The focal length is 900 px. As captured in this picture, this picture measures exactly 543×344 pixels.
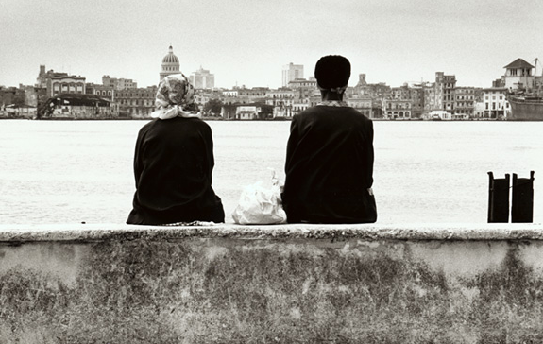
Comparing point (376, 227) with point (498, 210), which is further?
point (498, 210)

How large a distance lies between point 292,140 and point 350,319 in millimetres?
1232

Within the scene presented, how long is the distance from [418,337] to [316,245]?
0.72 meters

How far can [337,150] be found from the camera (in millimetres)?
5308

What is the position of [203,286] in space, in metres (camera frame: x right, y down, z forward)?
(-0.35, 0.60, 4.67)

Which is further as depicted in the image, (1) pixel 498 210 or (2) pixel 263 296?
(1) pixel 498 210

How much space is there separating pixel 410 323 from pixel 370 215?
0.85 metres

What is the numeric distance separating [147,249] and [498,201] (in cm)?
815

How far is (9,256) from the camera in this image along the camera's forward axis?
4598 millimetres

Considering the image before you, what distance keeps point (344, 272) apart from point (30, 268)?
5.30 feet

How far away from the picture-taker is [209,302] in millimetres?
4669

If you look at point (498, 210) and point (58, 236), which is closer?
point (58, 236)

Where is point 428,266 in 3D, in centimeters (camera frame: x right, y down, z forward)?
(81, 49, 469)

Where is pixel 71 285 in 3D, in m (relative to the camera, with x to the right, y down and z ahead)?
(-1.03, 0.59, 4.64)

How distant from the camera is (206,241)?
15.3 ft

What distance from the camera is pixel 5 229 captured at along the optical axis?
4.61m

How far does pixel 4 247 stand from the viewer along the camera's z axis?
4590 mm

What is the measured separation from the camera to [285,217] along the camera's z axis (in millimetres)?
5208

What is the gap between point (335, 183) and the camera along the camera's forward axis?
5.33 m

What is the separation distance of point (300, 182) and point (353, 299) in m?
0.95

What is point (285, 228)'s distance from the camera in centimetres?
472
